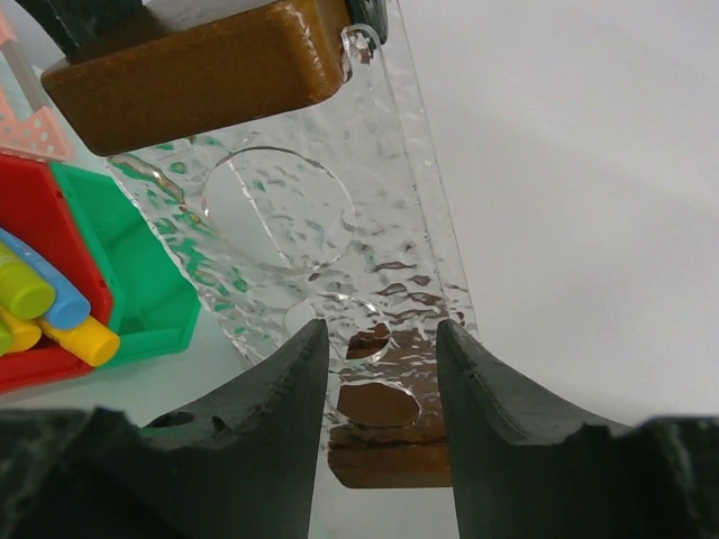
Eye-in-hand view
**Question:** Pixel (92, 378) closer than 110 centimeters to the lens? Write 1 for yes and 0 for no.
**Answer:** 1

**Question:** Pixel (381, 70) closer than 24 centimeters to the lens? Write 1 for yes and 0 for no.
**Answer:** 1

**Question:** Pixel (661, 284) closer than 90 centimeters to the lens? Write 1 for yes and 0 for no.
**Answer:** 1

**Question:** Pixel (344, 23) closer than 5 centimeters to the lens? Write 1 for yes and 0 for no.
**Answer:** 0

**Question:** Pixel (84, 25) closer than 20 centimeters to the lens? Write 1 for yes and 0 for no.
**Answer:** 1

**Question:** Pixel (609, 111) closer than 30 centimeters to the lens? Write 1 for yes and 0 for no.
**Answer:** 0

